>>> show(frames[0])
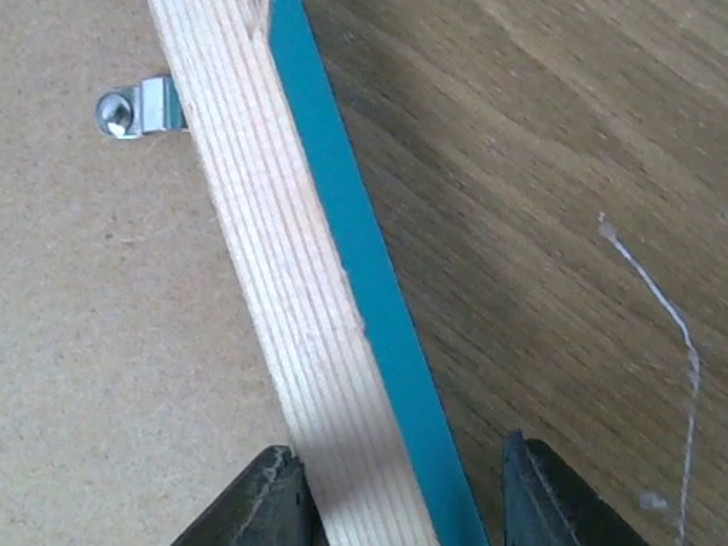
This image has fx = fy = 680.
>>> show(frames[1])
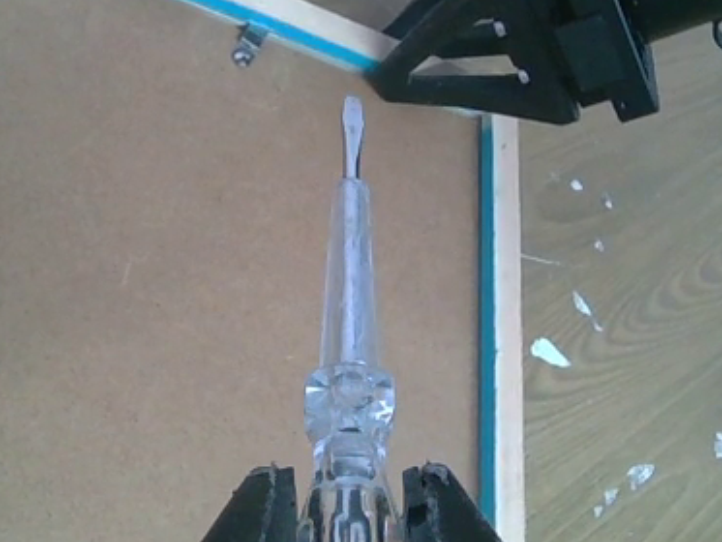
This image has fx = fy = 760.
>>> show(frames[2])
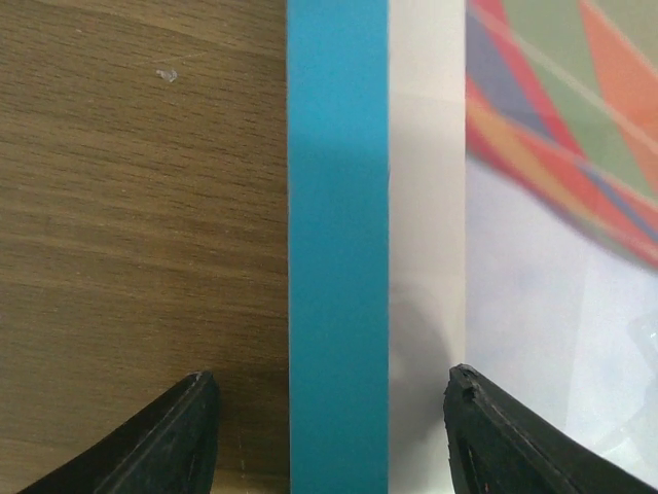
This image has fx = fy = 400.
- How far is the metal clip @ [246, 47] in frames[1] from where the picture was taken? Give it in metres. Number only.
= 0.293
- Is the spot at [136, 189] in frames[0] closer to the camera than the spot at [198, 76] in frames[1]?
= Yes.
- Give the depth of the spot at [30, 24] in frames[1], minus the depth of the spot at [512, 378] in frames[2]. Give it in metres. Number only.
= 0.147
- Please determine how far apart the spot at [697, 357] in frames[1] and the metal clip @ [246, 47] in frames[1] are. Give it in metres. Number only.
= 0.270
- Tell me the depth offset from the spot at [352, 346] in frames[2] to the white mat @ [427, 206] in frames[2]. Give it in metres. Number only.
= 0.021
